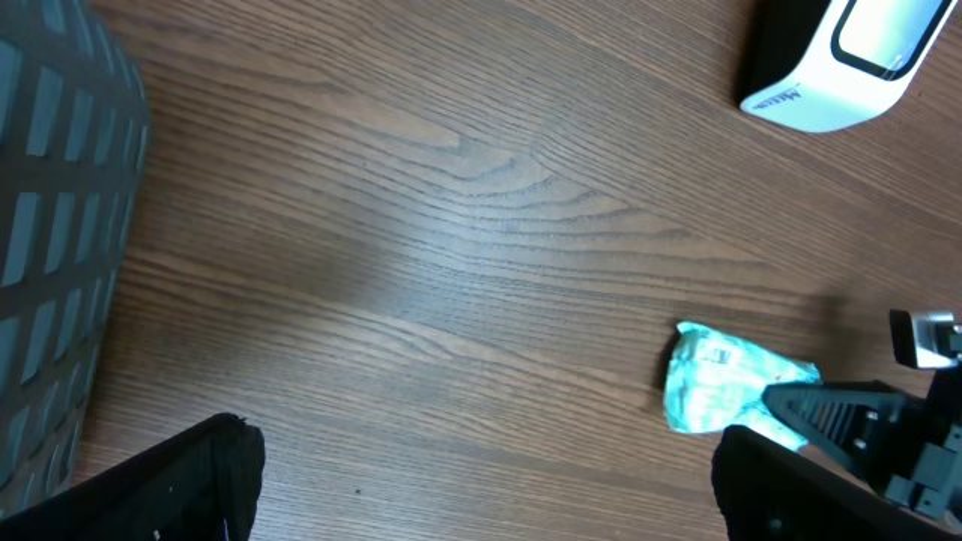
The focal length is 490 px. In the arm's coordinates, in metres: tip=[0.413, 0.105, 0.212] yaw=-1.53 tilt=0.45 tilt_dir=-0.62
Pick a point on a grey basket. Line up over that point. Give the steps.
Grey basket: at (75, 114)
Spot straight below the gripper: (379, 289)
Offset right in the image ≈ -0.105 m
Offset up in the image ≈ 0.075 m
Image right, in the arm's axes = (cos(yaw), sin(yaw)) = (cos(-1.53), sin(-1.53)) = (0.041, -0.999)
Image up, in the arm's axes = (-sin(yaw), cos(yaw)) = (0.999, 0.041)
Move = offset right × image right + offset up × image up = -0.105 × (0.041, -0.999) + 0.075 × (0.999, 0.041) = (0.071, 0.108) m
New position = tip + move = (0.413, 0.105) + (0.071, 0.108) = (0.484, 0.213) m
Distance to move = √(0.071² + 0.108²) = 0.129 m
Lined up before the move (within 0.02 m)? 0.129 ≥ 0.02, so no
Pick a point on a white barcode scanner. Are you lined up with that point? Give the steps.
White barcode scanner: at (839, 50)
Spot straight below the gripper: (379, 289)
Offset right in the image ≈ 0.273 m
Offset up in the image ≈ 0.152 m
Image right, in the arm's axes = (cos(yaw), sin(yaw)) = (cos(-1.53), sin(-1.53)) = (0.041, -0.999)
Image up, in the arm's axes = (-sin(yaw), cos(yaw)) = (0.999, 0.041)
Move = offset right × image right + offset up × image up = 0.273 × (0.041, -0.999) + 0.152 × (0.999, 0.041) = (0.163, -0.266) m
New position = tip + move = (0.413, 0.105) + (0.163, -0.266) = (0.576, -0.161) m
Distance to move = √(0.163² + (-0.266)²) = 0.312 m
Lined up (within 0.02 m)? 0.312 ≥ 0.02, so no
